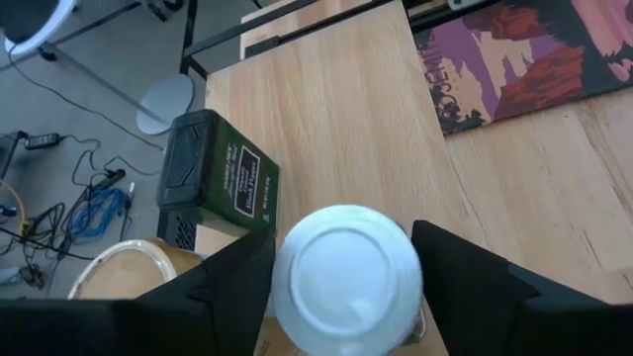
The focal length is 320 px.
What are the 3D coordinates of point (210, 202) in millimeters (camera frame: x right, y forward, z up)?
(-56, 165, -11)

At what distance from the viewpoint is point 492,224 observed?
311mm

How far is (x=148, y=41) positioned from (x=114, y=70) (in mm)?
313

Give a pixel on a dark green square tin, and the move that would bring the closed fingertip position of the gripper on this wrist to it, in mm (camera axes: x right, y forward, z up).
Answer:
(219, 178), offset (-64, 65, 21)

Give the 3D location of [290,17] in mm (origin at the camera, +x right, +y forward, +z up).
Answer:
(-48, 527, 271)

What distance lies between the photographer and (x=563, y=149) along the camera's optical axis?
12.30 inches

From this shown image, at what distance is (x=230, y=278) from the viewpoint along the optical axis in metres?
0.067

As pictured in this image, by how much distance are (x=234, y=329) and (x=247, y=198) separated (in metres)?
0.136

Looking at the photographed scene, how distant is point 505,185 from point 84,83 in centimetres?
273.2

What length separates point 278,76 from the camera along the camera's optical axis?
0.934ft

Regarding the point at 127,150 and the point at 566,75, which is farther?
the point at 127,150

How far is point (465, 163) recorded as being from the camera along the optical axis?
34.2cm

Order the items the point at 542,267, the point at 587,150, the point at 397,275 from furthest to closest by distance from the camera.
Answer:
the point at 587,150
the point at 542,267
the point at 397,275

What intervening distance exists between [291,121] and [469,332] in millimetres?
212

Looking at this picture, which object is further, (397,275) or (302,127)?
(302,127)

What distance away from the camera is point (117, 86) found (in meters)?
2.072

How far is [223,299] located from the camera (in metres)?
0.063

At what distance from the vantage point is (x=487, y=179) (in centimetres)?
32.8
